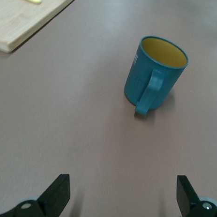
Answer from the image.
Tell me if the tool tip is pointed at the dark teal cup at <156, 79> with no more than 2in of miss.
no
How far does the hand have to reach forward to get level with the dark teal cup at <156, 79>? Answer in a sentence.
To be level with the dark teal cup at <156, 79>, the gripper must still advance 3.7in.
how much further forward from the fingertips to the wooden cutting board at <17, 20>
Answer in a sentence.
The gripper's remaining advance to be level with the wooden cutting board at <17, 20> is 7.5in.
